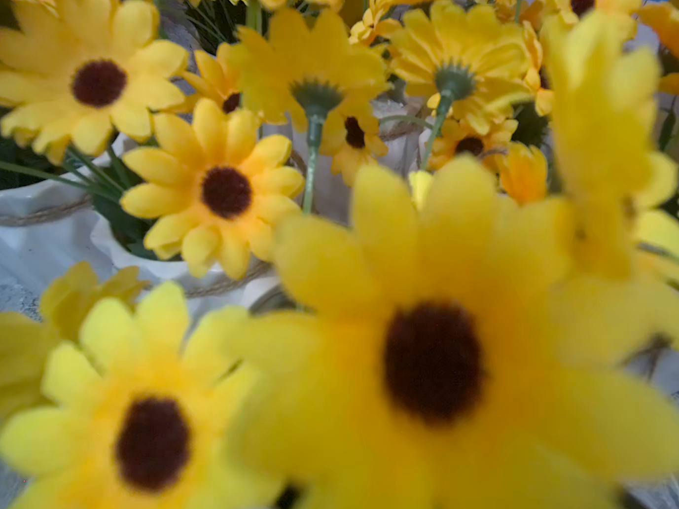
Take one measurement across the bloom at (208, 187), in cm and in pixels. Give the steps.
Real size ≈ 4.4 cm
Edges: (170, 257), (250, 112)
Apparent size = √((250 - 170)² + (257 - 112)²) = 166 px
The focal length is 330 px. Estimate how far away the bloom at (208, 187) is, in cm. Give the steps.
Depth = focal length × real size / apparent size = 330 × 4.4 / 166 = 8.7 cm
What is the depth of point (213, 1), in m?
0.198
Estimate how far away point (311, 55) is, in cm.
9.6
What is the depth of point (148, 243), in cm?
8.7
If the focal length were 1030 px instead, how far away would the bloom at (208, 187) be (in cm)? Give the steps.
Depth = focal length × real size / apparent size = 1030 × 4.4 / 166 = 27.3 cm
